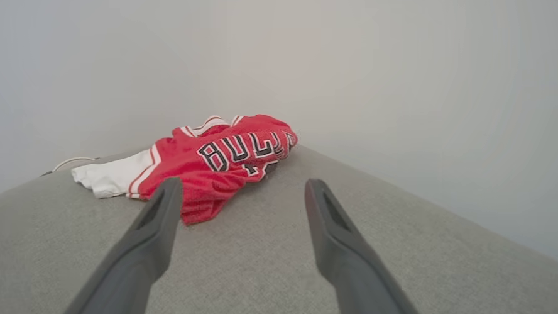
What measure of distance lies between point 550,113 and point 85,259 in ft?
2.039

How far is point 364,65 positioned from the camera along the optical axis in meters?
0.631

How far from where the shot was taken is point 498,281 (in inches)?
11.29

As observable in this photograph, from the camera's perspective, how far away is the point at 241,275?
0.270m

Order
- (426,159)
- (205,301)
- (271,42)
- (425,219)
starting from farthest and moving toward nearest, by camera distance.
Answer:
(271,42), (426,159), (425,219), (205,301)

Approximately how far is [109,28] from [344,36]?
640 millimetres

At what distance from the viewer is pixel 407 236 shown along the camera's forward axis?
0.333 meters

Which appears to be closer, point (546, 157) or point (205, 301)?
point (205, 301)

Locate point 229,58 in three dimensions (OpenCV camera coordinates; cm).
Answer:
(-14.9, -29.2, 90.7)

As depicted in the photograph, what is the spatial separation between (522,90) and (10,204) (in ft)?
2.408

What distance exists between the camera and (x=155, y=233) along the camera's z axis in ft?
0.257

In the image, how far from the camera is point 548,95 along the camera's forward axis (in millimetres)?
464

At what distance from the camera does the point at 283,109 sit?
81.8 centimetres

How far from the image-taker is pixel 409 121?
0.606m

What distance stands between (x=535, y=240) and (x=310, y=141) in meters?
0.449

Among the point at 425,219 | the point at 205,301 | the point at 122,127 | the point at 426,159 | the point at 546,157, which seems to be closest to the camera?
the point at 205,301

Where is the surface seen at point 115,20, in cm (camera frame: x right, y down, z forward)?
(-45.5, -38.1, 81.0)

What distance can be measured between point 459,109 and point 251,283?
0.465 m

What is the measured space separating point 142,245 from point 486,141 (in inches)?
23.13

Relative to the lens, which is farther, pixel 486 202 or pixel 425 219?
pixel 486 202

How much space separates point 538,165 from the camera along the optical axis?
19.49 inches

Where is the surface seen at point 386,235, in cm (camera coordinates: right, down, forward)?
(10.8, 7.9, 33.0)

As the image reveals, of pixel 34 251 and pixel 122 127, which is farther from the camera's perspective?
pixel 122 127
